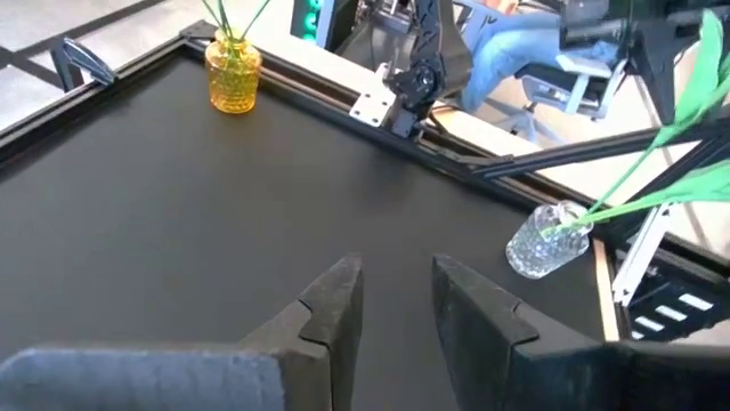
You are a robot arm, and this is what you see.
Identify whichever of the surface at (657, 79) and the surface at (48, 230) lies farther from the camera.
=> surface at (48, 230)
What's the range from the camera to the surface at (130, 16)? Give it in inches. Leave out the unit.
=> 81.7
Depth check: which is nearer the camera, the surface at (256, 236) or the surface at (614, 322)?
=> surface at (256, 236)
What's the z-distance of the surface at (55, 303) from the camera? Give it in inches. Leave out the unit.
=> 12.4
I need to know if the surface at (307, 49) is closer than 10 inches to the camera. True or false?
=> false
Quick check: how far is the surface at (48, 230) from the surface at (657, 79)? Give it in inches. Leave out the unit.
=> 21.6
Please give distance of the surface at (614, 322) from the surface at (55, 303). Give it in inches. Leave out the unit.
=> 24.1
